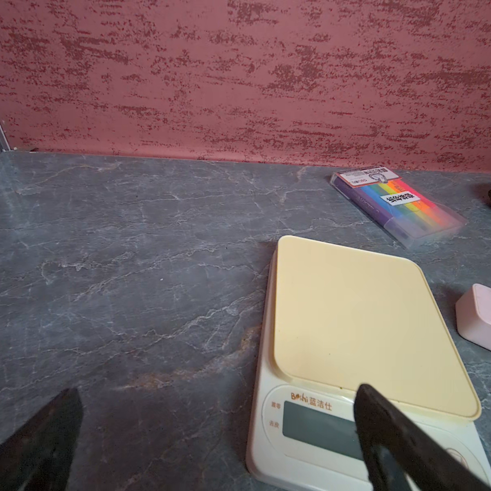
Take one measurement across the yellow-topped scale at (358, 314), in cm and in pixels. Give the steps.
Real span ≈ 13.8 cm
Edges: (256, 363), (462, 363)
Span in the image = 462 − 256 = 206 px
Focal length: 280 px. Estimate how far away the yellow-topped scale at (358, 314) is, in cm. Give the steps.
Depth = focal length × real span ÷ span in the image = 280 × 13.8 ÷ 206 = 18.8 cm
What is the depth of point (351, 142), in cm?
44.6
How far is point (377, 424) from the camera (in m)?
0.081
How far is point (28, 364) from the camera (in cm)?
19.2
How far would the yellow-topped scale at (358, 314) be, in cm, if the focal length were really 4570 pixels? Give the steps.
Depth = focal length × real span ÷ span in the image = 4570 × 13.8 ÷ 206 = 306.1 cm
